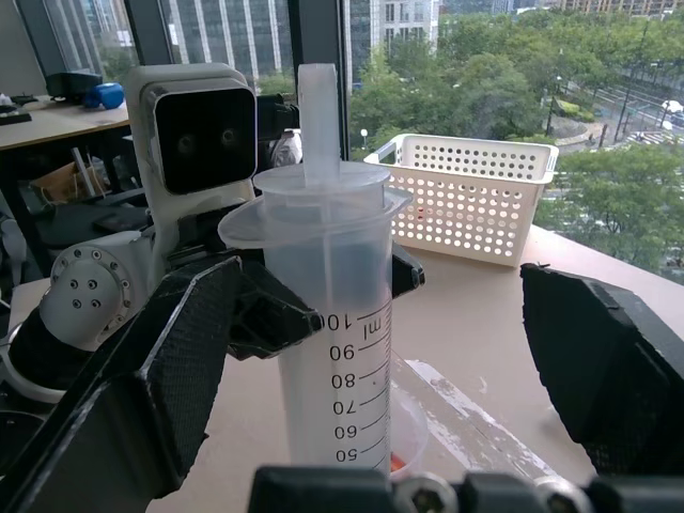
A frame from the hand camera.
Prompt: Depth of pixel (630,392) from the viewer (metres)?
Response: Roughly 0.065 meters

Prompt: Depth of pixel (59,316) from the viewer (metres)?
Response: Roughly 0.246 meters

Prompt: Depth of pixel (350,401) from the viewer (metres)?
Response: Roughly 0.162 meters

